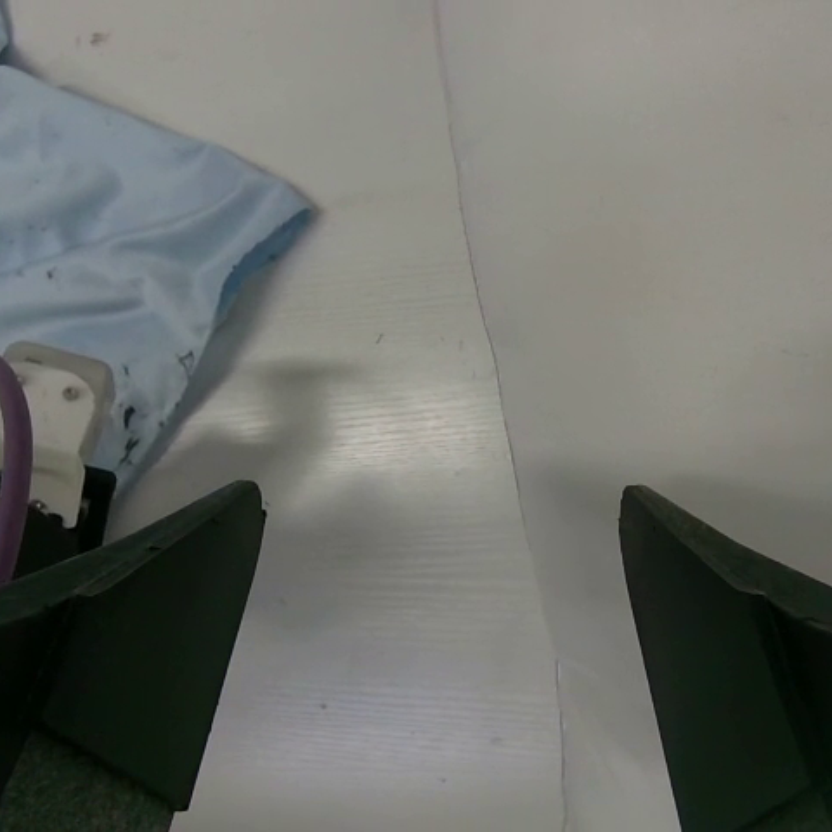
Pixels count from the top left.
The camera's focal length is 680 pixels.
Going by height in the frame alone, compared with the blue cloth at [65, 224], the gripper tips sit lower.
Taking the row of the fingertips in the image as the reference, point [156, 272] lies above it.
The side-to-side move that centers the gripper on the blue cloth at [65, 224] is 233 mm to the left.
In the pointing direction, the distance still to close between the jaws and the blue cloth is 259 mm.
